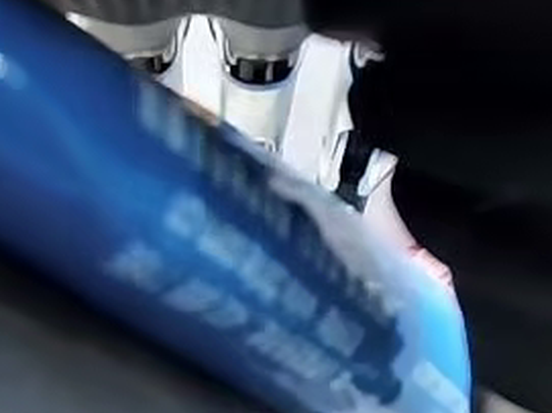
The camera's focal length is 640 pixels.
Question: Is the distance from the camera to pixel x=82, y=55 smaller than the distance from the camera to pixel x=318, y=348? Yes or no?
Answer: yes

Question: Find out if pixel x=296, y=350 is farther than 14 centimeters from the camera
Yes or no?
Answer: no

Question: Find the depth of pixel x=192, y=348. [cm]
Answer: Roughly 9.4 centimeters.

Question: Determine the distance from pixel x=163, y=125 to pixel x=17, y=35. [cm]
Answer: 1.9 centimeters

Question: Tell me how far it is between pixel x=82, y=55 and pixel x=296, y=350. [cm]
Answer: I'd say 5.5 centimeters.

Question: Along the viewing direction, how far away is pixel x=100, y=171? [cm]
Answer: 7.3 centimeters.

